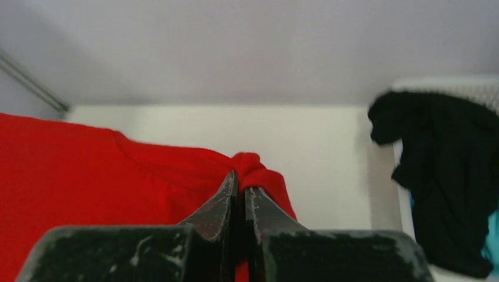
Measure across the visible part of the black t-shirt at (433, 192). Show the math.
Actual size ≈ 24.7 cm
Edge pixels: (433, 92), (433, 264)
Size in the image = 264 − 92 = 172 px
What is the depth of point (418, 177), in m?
0.35
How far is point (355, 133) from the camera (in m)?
0.55
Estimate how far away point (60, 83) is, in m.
0.75
